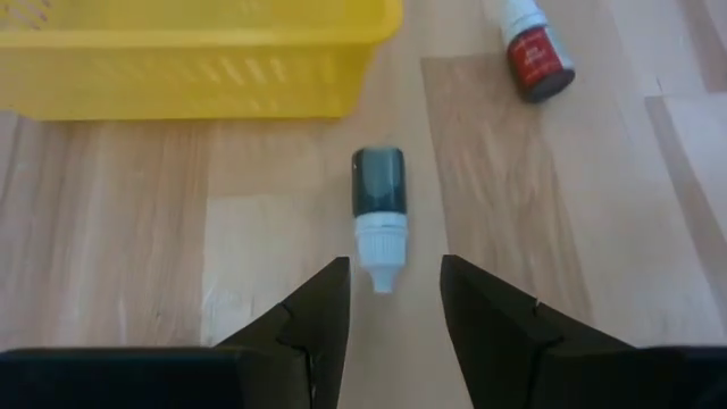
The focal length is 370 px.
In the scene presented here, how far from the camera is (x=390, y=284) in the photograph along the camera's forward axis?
0.403ft

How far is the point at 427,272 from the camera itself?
13.0 centimetres

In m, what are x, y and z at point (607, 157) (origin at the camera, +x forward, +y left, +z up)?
(0.145, -0.096, 0.020)

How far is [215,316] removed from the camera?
0.125 meters

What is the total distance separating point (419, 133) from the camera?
0.147 metres

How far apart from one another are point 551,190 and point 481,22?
8.3 centimetres

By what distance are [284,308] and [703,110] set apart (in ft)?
0.611

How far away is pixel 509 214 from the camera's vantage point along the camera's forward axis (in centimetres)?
13.7

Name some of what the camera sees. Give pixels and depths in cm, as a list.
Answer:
- small dark green bottle [378,193]: 12.2 cm
- red-labelled bottle [534,51]: 13.9 cm

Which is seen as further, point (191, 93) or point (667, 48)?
point (667, 48)

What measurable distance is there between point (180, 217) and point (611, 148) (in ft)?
0.556

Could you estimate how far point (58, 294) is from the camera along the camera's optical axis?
12.6 centimetres

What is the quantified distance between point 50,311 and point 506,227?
162 mm

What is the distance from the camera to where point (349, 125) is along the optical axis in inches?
5.80

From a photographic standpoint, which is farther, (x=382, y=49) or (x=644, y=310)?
(x=382, y=49)

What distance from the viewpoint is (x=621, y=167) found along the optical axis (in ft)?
0.470

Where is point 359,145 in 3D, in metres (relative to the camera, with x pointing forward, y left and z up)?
(0.145, 0.003, 0.024)

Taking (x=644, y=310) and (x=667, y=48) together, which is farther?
(x=667, y=48)
